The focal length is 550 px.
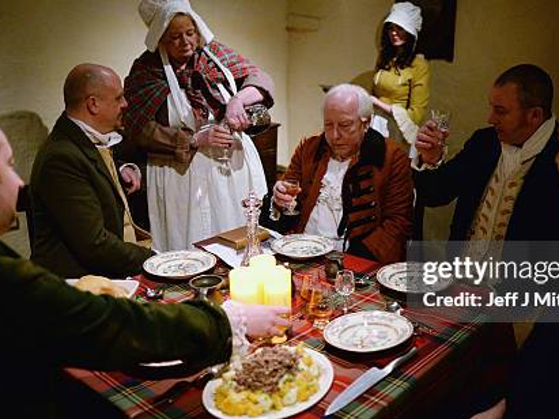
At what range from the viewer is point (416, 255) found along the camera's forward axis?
3055 mm

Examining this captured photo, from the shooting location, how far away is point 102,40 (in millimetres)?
4656

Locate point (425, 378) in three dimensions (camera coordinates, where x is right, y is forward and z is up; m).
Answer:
(0.43, 1.61, -0.50)

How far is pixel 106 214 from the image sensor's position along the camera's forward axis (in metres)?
2.71

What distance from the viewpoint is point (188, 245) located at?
3720 millimetres

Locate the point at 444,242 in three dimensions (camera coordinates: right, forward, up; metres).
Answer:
(1.60, 5.25, -0.33)

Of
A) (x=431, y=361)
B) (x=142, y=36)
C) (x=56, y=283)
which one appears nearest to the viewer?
(x=56, y=283)

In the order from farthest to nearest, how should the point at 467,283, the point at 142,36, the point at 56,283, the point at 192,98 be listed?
the point at 142,36
the point at 192,98
the point at 467,283
the point at 56,283

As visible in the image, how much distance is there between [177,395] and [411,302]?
3.01ft

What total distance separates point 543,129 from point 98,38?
3599 millimetres

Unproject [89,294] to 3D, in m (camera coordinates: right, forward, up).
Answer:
(-0.45, 1.37, -0.20)

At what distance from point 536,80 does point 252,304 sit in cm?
171

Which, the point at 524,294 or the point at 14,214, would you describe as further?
the point at 524,294

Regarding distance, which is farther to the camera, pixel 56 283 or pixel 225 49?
pixel 225 49

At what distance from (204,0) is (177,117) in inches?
87.9

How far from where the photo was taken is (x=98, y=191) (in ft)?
8.60

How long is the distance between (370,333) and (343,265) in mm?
625

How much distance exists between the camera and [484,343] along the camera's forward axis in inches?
76.2

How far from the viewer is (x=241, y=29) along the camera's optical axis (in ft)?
18.7

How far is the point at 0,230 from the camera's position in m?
1.40

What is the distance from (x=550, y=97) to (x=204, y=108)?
2086mm

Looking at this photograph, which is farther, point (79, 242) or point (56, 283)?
point (79, 242)

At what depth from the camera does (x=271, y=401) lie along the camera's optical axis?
1.45 m
